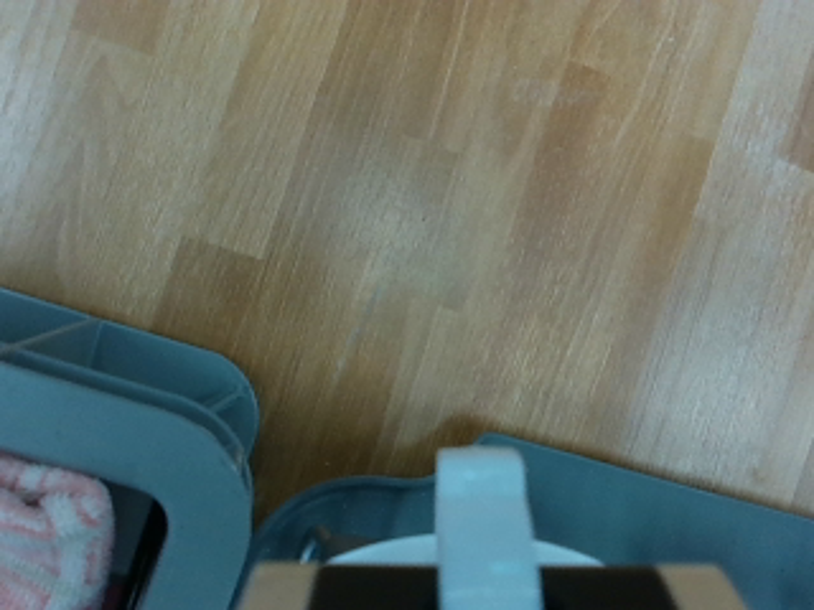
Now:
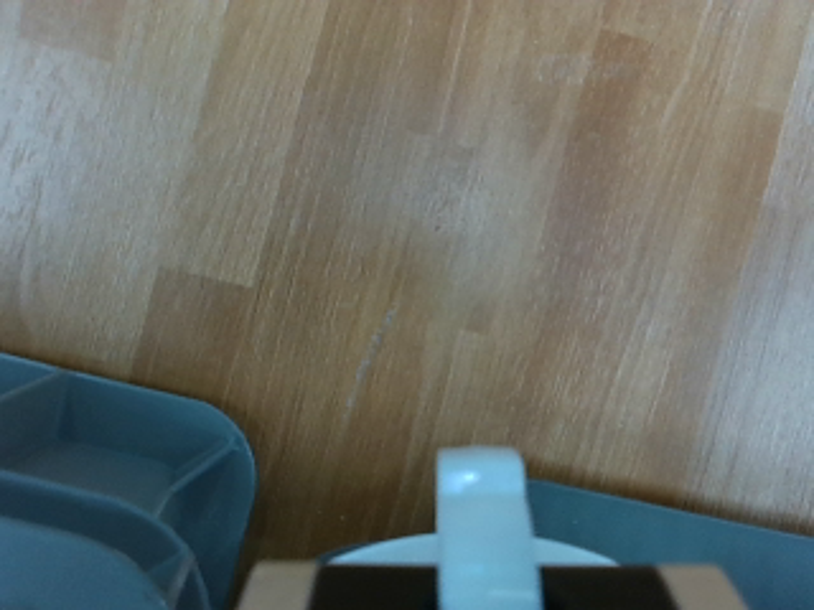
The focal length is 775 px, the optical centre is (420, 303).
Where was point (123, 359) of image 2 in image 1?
[145, 314]
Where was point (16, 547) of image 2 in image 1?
[123, 420]
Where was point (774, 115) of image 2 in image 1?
[707, 143]
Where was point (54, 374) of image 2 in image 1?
[89, 321]
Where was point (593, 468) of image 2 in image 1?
[543, 431]
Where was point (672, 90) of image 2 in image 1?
[625, 116]
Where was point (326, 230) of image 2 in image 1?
[329, 213]
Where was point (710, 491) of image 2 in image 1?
[639, 456]
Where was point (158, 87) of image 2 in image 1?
[192, 81]
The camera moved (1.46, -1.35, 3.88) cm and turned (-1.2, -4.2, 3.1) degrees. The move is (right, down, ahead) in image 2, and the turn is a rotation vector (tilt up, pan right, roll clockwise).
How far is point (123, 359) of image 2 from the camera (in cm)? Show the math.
Same point in image 1: (145, 314)
Lens distortion: small
Corrected for the turn = (145, 314) rotated by (1.2, 4.2, -3.1) degrees = (208, 311)
Shift in x = 208 − 123 = 85 px
Pixels from centre = 208 − 420 = -212 px
Depth = (focal length × move right − pixels from centre × move ahead) ÷ shift = (775 × 1.46 − (-212) × 3.88) ÷ 85 = (1131.5 − (-822.56)) ÷ 85 = 1954.06 ÷ 85 = 23.0 cm
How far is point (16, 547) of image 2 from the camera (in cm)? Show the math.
Same point in image 1: (123, 420)
Lens distortion: small
Corrected for the turn = (123, 420) rotated by (1.2, 4.2, -3.1) degrees = (193, 415)
Shift in x = 193 − 16 = 177 px
Pixels from centre = 193 − 420 = -227 px
Depth = (focal length × move right − pixels from centre × move ahead) ÷ shift = (775 × 1.46 − (-227) × 3.88) ÷ 177 = (1131.5 − (-880.76)) ÷ 177 = 2012.26 ÷ 177 = 11.4 cm
